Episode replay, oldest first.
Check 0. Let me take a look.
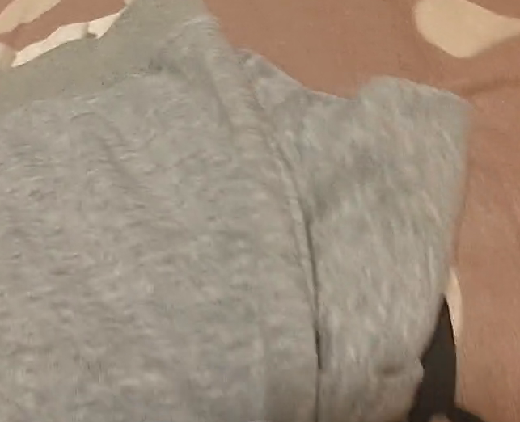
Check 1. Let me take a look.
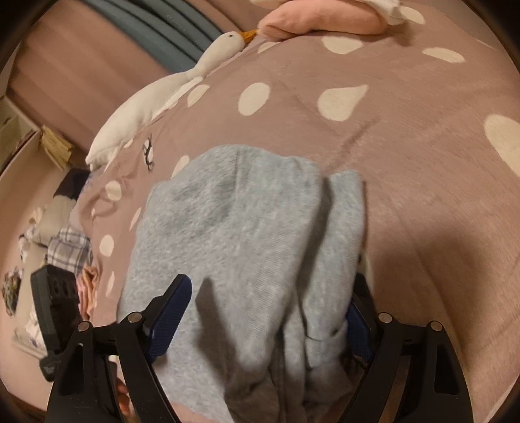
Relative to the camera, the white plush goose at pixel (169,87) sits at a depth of 21 inches.
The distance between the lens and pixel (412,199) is 4 inches.
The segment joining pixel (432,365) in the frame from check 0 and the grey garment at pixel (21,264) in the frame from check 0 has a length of 5 inches.
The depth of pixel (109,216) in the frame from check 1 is 21 inches.
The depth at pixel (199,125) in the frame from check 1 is 14 inches.
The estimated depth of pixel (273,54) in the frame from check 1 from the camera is 11 inches.
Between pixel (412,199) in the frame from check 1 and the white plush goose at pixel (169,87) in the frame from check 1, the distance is 30 inches.
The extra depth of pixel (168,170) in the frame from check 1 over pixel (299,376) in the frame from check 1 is 13 inches.
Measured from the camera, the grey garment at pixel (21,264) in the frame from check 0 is 6 inches away.
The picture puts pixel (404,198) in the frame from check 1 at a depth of 4 inches.
